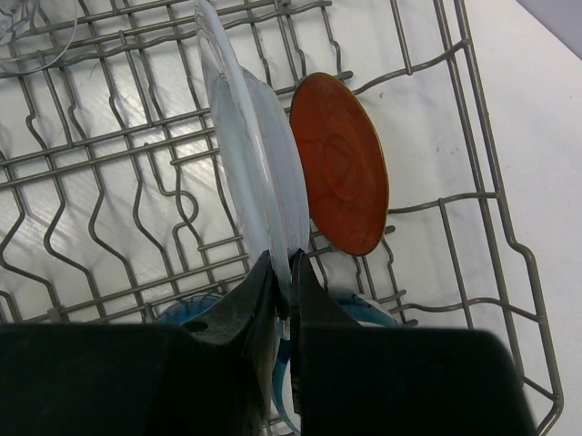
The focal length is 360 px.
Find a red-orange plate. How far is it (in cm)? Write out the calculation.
Location: (336, 138)
Edge pixels: (322, 73), (362, 254)
Apparent span = √((362 - 322)² + (254 - 73)²) = 185 px
Real span ≈ 11.5 cm
Depth = focal length · real span / apparent span = 360 · 11.5 / 185 = 22.4 cm
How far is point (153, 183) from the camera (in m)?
0.28
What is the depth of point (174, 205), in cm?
27.9
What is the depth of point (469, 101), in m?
0.31
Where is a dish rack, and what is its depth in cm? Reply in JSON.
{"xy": [112, 168], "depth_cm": 27.1}
